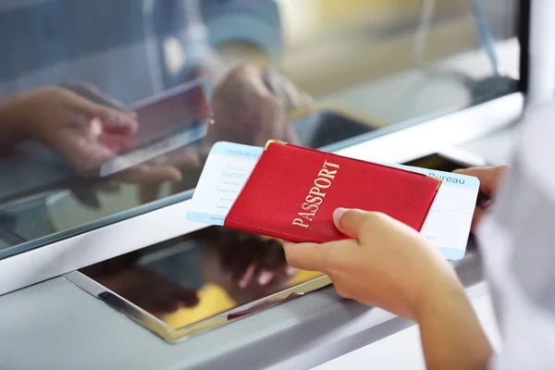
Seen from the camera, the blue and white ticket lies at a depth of 30.8in.
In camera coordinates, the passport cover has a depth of 29.7in.
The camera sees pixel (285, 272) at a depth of 31.4in.
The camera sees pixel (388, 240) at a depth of 27.1in.
